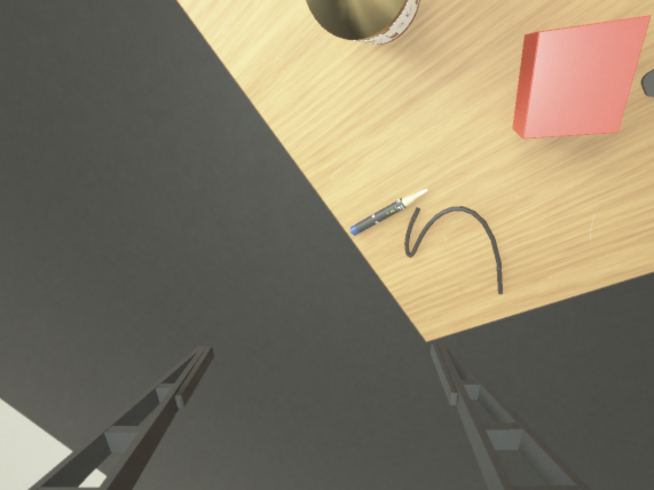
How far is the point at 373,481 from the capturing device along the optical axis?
204.7 centimetres

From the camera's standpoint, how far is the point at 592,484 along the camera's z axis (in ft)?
4.963

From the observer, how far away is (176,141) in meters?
1.246

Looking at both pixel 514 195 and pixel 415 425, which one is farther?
pixel 415 425

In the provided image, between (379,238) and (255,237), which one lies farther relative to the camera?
(255,237)

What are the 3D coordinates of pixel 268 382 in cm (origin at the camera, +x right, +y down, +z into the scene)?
(-32.4, 77.6, 183.6)

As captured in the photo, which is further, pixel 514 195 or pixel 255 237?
pixel 255 237

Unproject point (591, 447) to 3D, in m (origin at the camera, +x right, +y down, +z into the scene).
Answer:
(1.186, 0.906, 1.399)

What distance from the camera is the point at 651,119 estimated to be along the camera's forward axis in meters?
0.266

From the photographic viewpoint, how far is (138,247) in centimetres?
159.0

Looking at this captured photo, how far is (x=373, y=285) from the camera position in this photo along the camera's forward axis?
1.309 metres

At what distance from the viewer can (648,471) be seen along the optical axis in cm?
137.3

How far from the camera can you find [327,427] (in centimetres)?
189.4

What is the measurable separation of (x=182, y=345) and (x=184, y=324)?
183 millimetres

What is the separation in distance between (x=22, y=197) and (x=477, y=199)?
6.848 feet

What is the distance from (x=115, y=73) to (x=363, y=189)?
4.087 ft

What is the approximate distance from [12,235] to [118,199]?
0.853 metres
